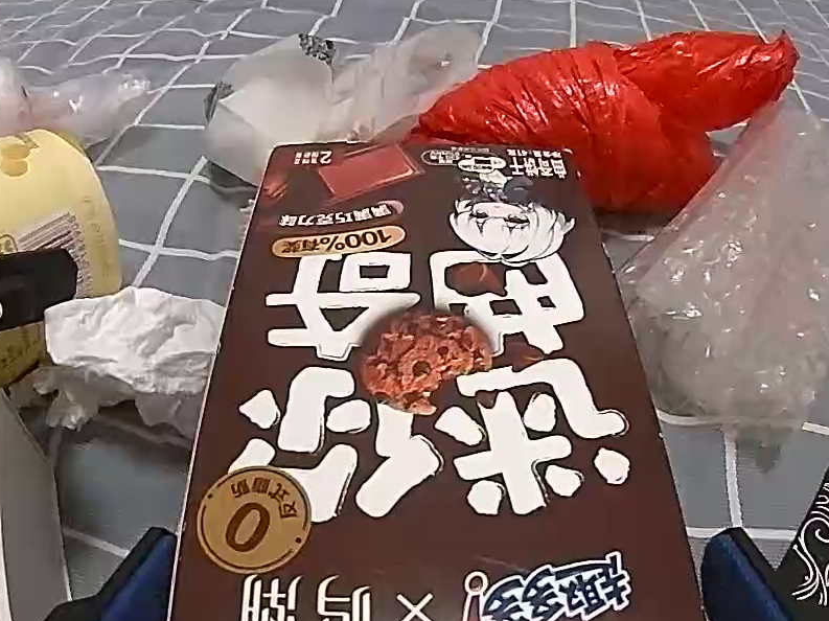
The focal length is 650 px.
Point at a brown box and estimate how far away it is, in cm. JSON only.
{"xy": [433, 536], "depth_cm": 10.6}
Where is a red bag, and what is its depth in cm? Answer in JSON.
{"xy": [636, 112], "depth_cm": 19.0}
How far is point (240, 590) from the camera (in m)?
0.098
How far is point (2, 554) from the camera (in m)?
0.105
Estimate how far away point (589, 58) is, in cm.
19.3
